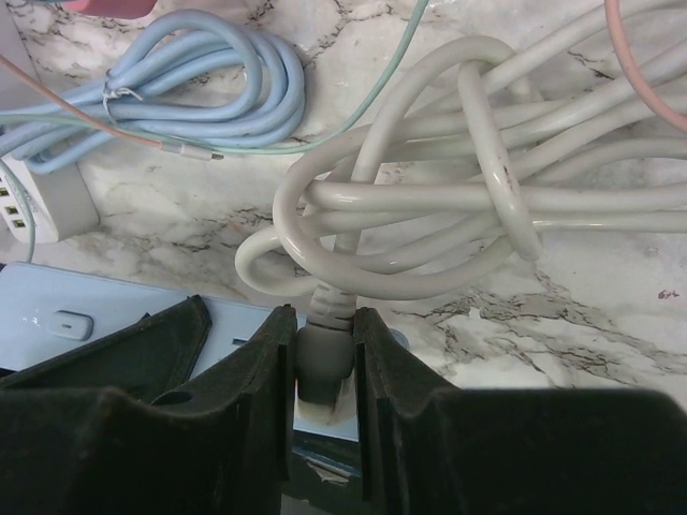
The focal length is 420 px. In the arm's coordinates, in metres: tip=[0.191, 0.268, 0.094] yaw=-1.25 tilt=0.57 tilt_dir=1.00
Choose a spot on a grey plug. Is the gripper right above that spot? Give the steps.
Grey plug: at (322, 376)
Spot straight below the gripper: (392, 236)
Error right in the picture: about 0.007 m (as if seen from straight overhead; perspective puts the point's pixel left of the landing spot)
Error up in the picture: about -0.007 m
Picture right, in the arm's axes = (cos(yaw), sin(yaw)) = (cos(-1.25), sin(-1.25)) = (0.315, -0.949)
Picture up, in the arm's axes = (-sin(yaw), cos(yaw)) = (0.949, 0.315)
Move = error right * picture right + error up * picture up = 0.007 * (0.315, -0.949) + (-0.007) * (0.949, 0.315) = (-0.004, -0.009) m
Target = tip + move = (0.191, 0.268) + (-0.004, -0.009) = (0.187, 0.259) m
Distance to move = sqrt((-0.004)^2 + (-0.009)^2) = 0.010 m
Lined up (within 0.02 m)? 0.010 < 0.02, so yes
